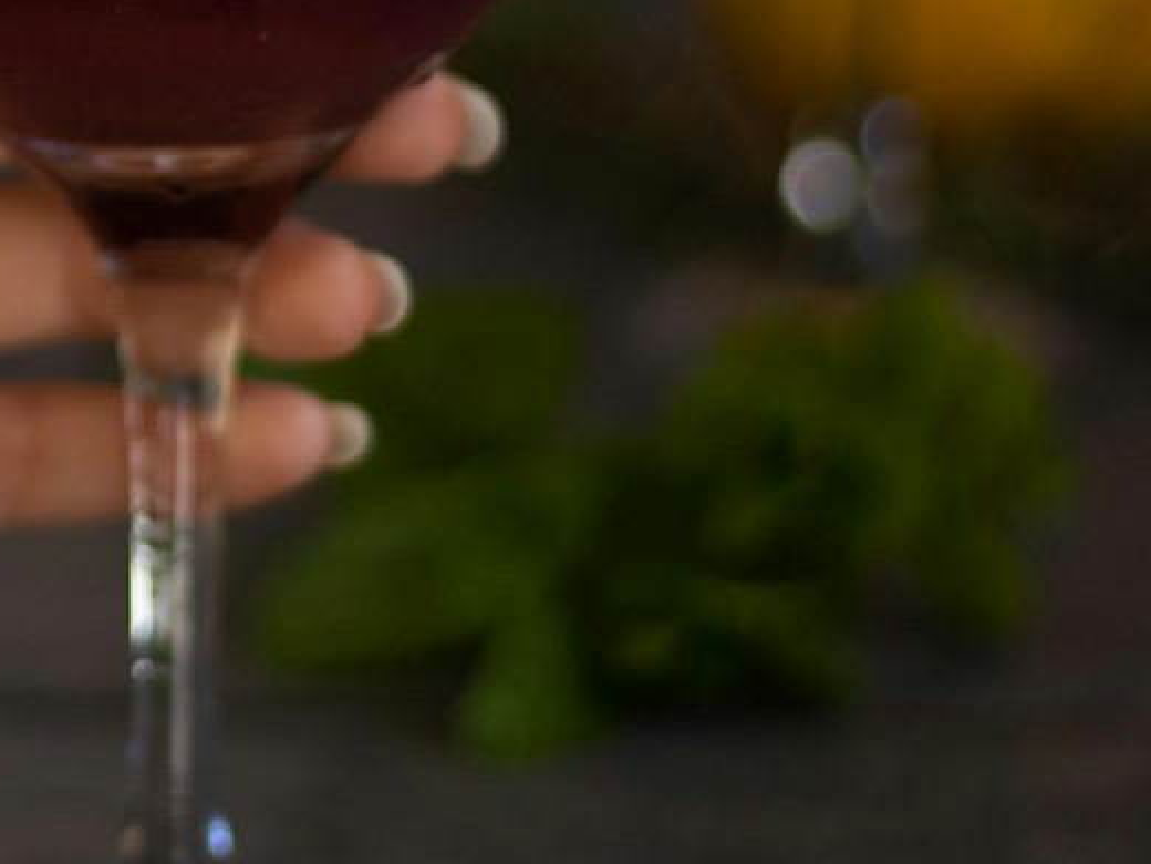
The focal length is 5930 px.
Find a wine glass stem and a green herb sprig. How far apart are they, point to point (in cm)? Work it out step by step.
Wine glass stem: at (173, 610), depth ≈ 58.9 cm
Green herb sprig: at (671, 510), depth ≈ 69.3 cm
Gap in the image plane ≈ 6.1 cm
Depth gap = 69.3 - 58.9 = 10.4 cm
Straight-line distance = √(gap in the image plane² + depth gap²) = √(6.1² + 10.4²) = 12.1 cm
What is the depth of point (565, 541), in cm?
69.1
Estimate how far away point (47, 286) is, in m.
0.66
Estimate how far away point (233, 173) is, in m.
0.57
